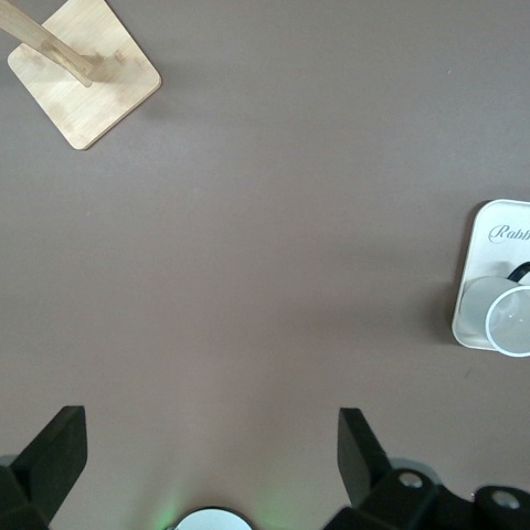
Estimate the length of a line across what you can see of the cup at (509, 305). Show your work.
Actual size ≈ 10.9 cm
Endpoints: (500, 277), (526, 355)
Size in the image = sqrt((526 - 500)^2 + (355 - 277)^2) = 82 px
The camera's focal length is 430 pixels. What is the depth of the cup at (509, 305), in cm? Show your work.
Depth = focal length * actual size / size in the image = 430 * 10.9 / 82 = 57.2 cm
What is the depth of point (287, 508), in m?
0.711
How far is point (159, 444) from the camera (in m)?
0.700
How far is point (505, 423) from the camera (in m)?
0.666
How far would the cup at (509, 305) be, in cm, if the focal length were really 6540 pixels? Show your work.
Depth = focal length * actual size / size in the image = 6540 * 10.9 / 82 = 869.3 cm
